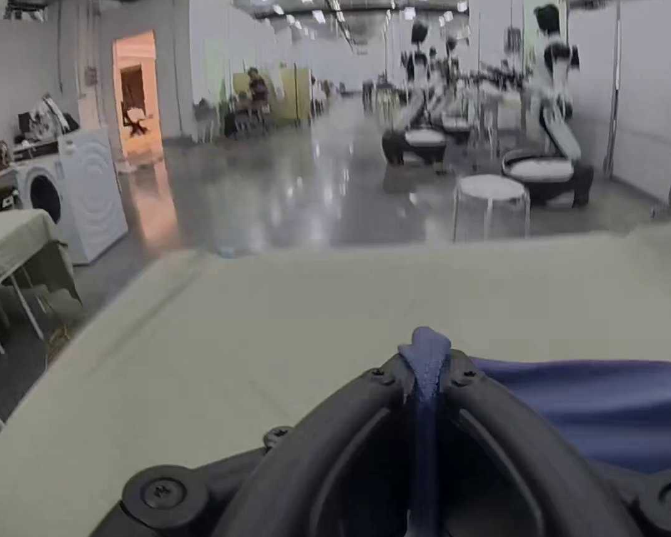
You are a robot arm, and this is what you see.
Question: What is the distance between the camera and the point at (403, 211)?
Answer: 264.9 cm.

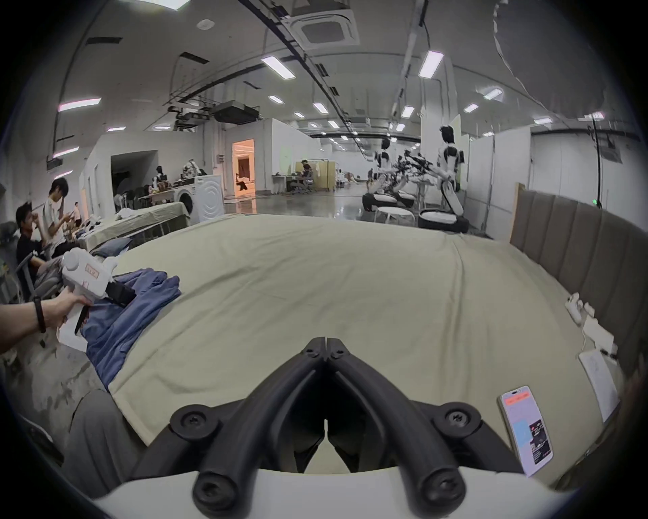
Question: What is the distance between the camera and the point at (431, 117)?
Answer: 422.8 cm.

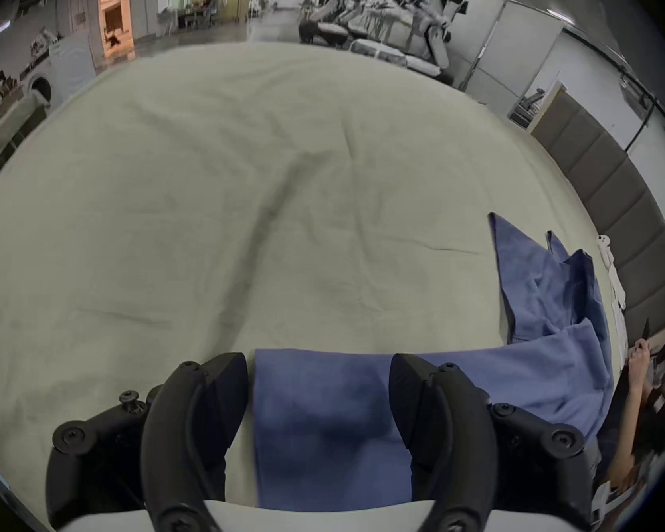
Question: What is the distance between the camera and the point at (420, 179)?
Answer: 22.2 cm.

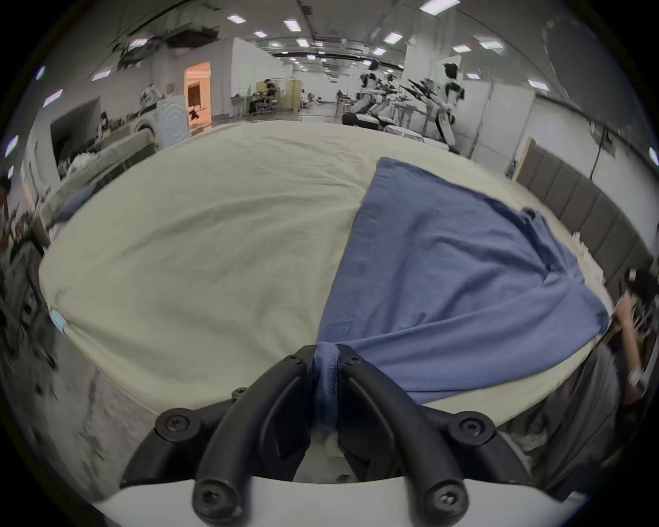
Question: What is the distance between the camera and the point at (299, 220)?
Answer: 19.7 cm.

